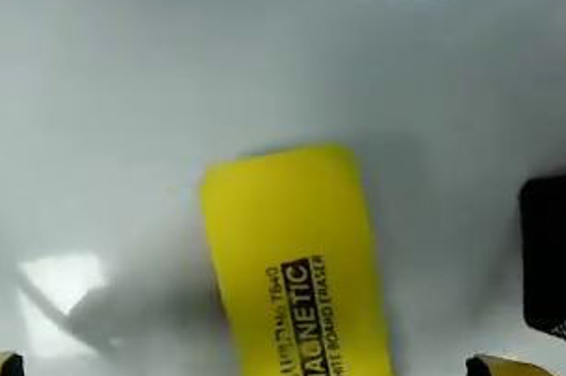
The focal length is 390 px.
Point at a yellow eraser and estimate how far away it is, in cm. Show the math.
Position in the image: (286, 212)
Edge pixels: (231, 324), (377, 295)
Size in pixels = sqrt((377 - 231)**2 + (324 - 295)**2) = 149 px
Real size ~ 4.7 cm
Distance = focal length * real size / size in pixels = 390 * 4.7 / 149 = 12.3 cm
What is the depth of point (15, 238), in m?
0.136
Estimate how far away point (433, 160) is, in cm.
14.5
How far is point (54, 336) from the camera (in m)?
0.135
